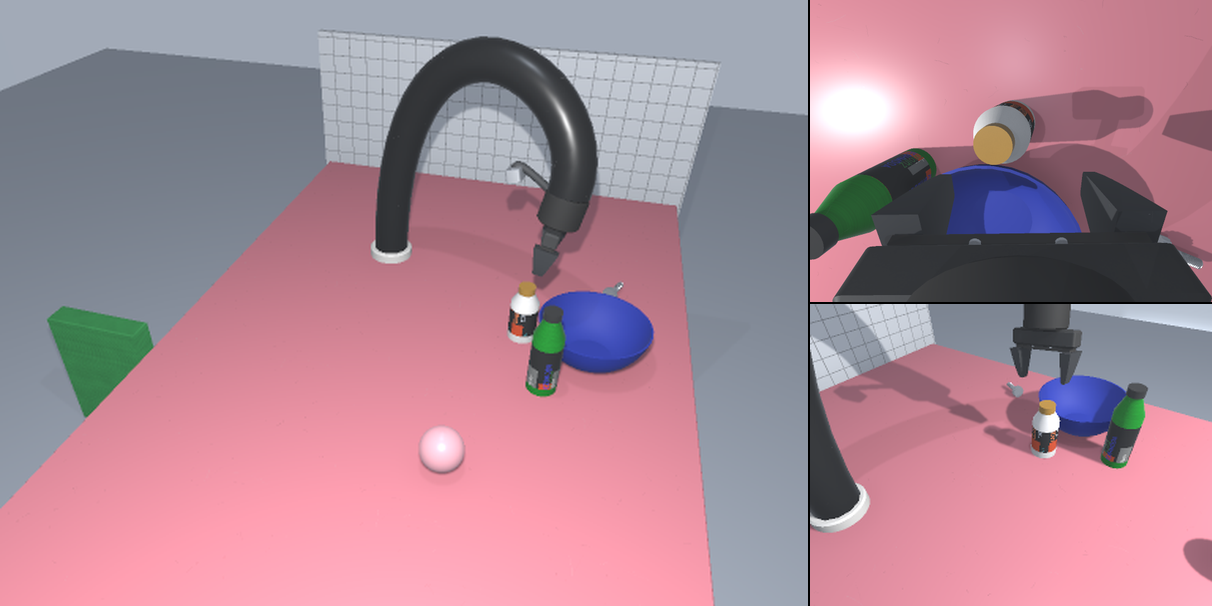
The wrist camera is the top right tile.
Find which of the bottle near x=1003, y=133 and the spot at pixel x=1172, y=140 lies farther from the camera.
the spot at pixel x=1172, y=140
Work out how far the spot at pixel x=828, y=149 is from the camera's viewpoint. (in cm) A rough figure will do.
34 centimetres.
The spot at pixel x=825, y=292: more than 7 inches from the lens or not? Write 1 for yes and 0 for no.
1
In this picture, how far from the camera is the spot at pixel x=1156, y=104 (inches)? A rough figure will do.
10 inches, roughly.
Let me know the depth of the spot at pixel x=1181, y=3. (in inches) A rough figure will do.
Maybe 9 inches.
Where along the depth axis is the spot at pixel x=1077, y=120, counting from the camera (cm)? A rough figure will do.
Around 28 centimetres.
